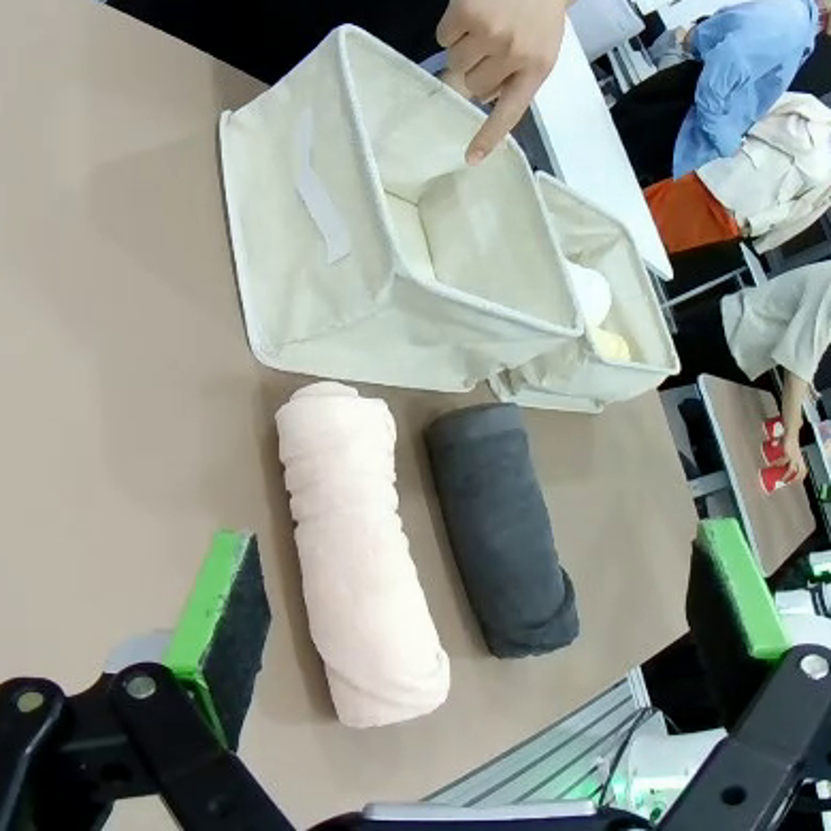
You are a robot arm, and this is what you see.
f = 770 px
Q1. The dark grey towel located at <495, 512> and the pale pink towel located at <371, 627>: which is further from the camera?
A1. the dark grey towel

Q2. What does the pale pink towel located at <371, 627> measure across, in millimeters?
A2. 65 millimeters

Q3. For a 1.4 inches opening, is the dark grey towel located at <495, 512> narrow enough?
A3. no

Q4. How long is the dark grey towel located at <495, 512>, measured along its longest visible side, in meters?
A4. 0.200 meters

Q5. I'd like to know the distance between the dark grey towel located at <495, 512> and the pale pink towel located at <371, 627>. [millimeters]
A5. 187 millimeters

